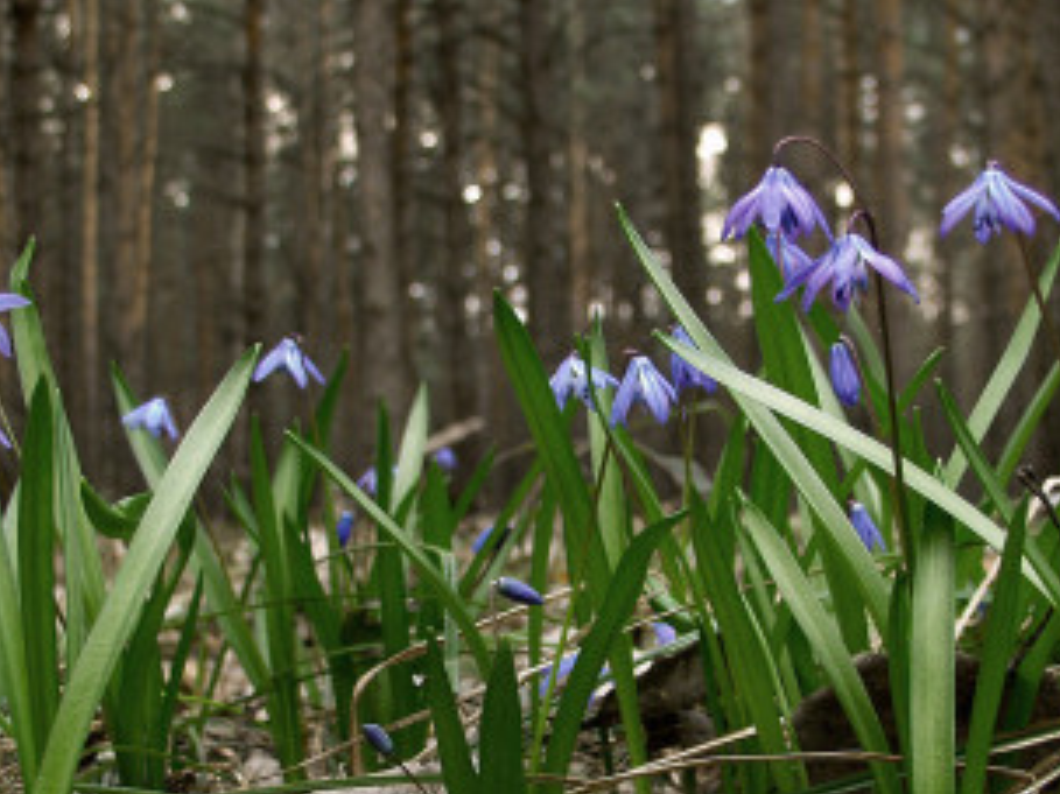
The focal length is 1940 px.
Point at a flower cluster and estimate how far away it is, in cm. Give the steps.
Position in the image: (806, 222)
Edges: (743, 194), (918, 299)
Apparent span = sqrt((918 - 743)**2 + (299 - 194)**2) = 204 px
True span ~ 3.9 cm
Distance = focal length * true span / apparent span = 1940 * 3.9 / 204 = 37.1 cm
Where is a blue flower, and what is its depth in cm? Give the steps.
Position in the image: (844, 274)
Edges: (781, 292), (897, 264)
Apparent span = sqrt((897 - 781)**2 + (292 - 264)**2) = 119 px
True span ~ 2.1 cm
Distance = focal length * true span / apparent span = 1940 * 2.1 / 119 = 34.2 cm
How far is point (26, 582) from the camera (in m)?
0.340
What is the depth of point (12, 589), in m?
0.340
